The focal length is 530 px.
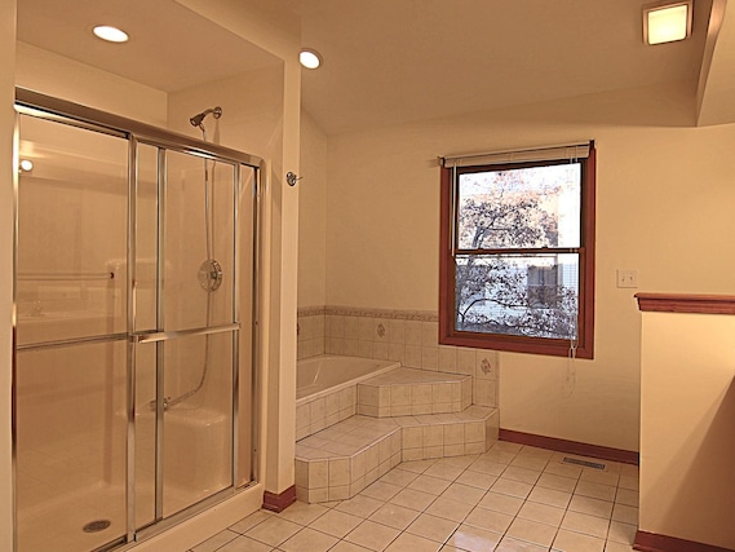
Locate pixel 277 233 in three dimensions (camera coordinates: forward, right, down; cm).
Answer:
(270, -46, -22)

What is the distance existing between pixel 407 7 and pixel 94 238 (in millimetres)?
1951

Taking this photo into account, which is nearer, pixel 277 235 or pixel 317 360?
pixel 277 235

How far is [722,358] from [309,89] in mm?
3053

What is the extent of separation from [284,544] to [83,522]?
84 centimetres

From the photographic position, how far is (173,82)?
2854mm

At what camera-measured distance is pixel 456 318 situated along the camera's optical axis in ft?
13.1

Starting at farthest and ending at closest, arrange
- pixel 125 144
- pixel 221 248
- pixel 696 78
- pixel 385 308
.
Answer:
pixel 385 308
pixel 696 78
pixel 221 248
pixel 125 144

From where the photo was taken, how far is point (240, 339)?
2.71 meters

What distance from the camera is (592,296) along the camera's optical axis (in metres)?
3.42

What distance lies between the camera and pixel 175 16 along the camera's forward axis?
2.18 meters

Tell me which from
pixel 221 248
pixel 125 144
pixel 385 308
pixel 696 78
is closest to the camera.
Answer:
pixel 125 144

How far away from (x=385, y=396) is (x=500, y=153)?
73.5 inches

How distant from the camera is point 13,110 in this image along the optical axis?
158 cm

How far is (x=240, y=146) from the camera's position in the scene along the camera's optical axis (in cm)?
278

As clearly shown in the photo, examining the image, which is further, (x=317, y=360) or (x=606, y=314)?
(x=317, y=360)

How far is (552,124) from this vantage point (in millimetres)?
3541

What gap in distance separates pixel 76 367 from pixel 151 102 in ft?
4.85

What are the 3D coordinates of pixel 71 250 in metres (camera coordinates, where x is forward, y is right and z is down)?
(2.39, -1.32, -0.12)

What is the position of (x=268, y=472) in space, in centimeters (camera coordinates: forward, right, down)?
(271, -51, 101)

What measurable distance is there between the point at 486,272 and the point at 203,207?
2159 millimetres

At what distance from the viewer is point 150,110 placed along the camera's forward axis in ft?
9.65

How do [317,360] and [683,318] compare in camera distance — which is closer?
[683,318]
